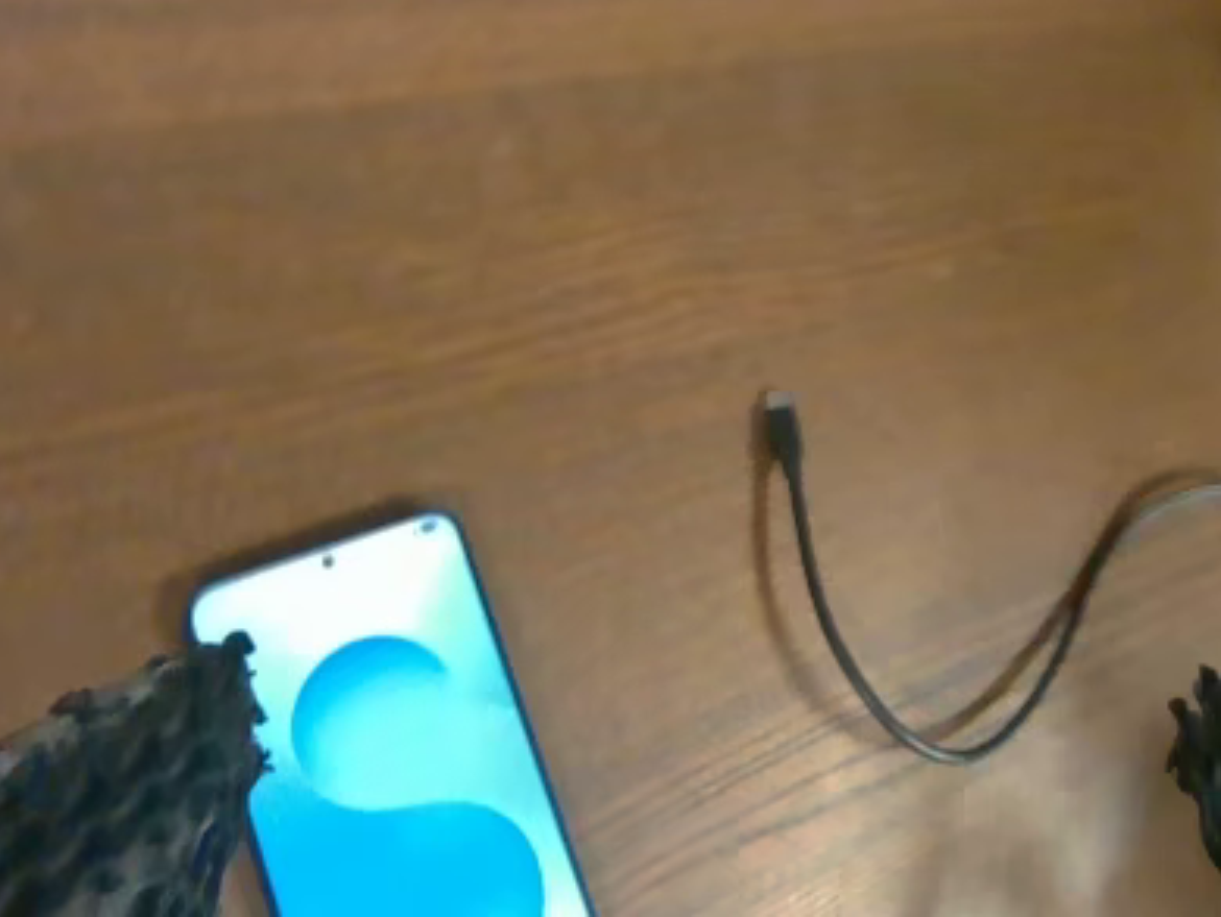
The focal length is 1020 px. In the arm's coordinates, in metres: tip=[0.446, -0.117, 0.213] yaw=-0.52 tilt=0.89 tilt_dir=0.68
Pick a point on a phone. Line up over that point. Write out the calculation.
Phone: at (408, 824)
Going straight down, the gripper lands at: (416, 725)
Gap right in the image ≈ 0.001 m
Gap up in the image ≈ -0.025 m
Image right, in the arm's axes = (cos(yaw), sin(yaw)) = (cos(-0.52), sin(-0.52)) = (0.868, -0.497)
Image up, in the arm's axes = (-sin(yaw), cos(yaw)) = (0.497, 0.868)
Move = gap right · image right + gap up · image up = 0.001 · (0.868, -0.497) + (-0.025) · (0.497, 0.868) = (-0.012, -0.022) m
New position = tip + move = (0.446, -0.117) + (-0.012, -0.022) = (0.434, -0.139) m
Distance to move = √((-0.012)² + (-0.022)²) = 0.025 m
Lined up already (within 0.02 m)? 0.025 ≥ 0.02, so no
